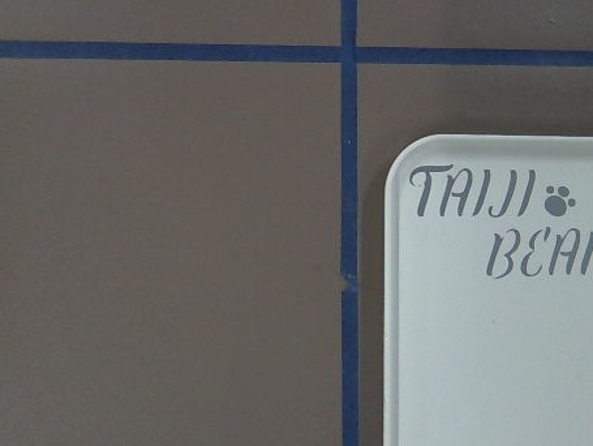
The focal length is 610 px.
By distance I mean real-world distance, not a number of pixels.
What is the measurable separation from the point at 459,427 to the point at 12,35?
0.35m

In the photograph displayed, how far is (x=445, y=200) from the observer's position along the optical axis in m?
0.36

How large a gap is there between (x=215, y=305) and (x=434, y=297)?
5.15 inches

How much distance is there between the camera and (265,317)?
0.36 metres

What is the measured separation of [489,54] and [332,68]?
3.83 inches

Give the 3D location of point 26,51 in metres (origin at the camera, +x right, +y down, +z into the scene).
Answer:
(-0.155, -0.099, 0.347)

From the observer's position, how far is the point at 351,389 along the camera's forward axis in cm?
36.5

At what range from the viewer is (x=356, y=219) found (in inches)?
14.29

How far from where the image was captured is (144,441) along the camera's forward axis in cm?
35.7

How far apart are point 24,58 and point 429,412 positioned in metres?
0.32

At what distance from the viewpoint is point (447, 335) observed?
0.37 m

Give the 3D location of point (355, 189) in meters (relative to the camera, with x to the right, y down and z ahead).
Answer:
(0.035, -0.020, 0.363)

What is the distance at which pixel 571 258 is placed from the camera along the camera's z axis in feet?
1.22

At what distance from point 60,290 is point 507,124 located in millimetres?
284

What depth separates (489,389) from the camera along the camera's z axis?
369mm

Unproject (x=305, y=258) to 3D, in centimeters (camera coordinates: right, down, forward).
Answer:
(0.5, 2.1, 36.1)

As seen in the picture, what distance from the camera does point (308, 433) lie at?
0.36 m

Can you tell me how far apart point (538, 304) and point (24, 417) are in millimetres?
311
